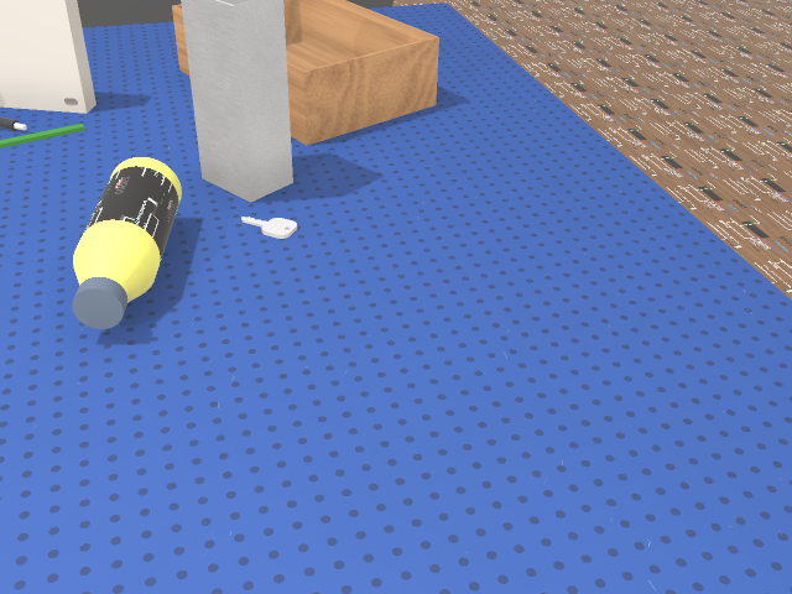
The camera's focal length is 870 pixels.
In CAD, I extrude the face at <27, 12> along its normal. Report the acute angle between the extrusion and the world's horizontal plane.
around 0 deg
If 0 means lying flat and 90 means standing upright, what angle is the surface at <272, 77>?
around 90 deg
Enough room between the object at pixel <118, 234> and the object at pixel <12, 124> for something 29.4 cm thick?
no
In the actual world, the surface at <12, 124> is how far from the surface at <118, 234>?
around 31.6 cm
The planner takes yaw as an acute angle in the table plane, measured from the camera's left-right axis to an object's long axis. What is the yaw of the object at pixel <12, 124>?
around 23 deg
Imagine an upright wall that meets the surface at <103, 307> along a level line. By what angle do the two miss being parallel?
around 0 deg
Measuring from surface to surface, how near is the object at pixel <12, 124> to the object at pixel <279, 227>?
around 26.4 cm
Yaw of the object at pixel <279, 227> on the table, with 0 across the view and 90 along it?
around 25 deg
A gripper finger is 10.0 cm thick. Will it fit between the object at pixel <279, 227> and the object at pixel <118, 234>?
no
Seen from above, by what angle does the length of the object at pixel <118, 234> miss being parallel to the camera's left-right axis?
around 87 deg
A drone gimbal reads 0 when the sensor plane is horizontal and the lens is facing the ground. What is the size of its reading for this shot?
around 55 deg
